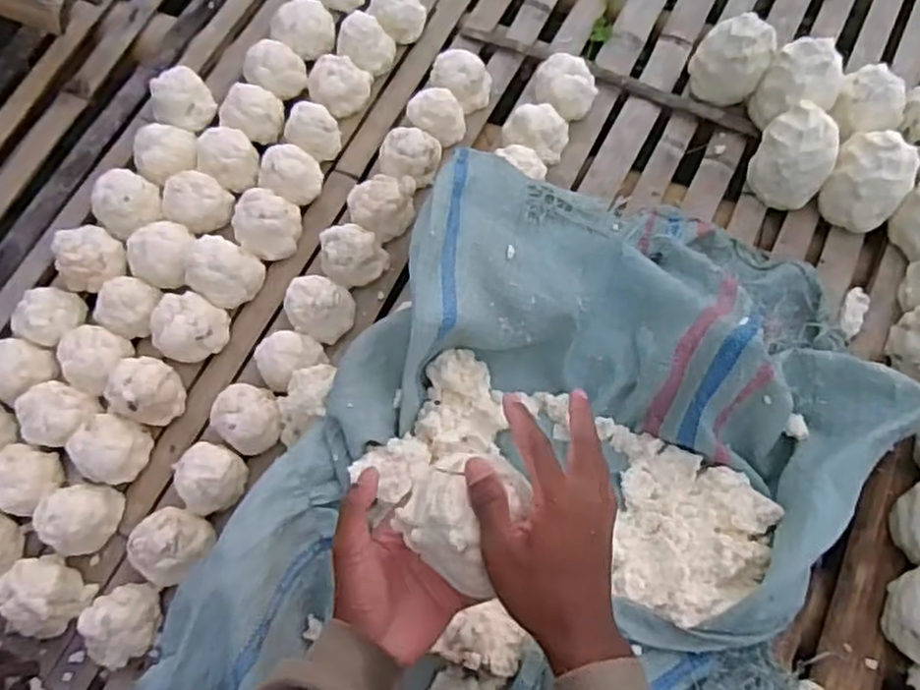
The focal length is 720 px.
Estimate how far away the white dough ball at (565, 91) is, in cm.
88.9
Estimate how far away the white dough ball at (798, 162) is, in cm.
83.8
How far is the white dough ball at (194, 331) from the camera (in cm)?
76.1
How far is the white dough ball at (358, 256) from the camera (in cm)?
79.6
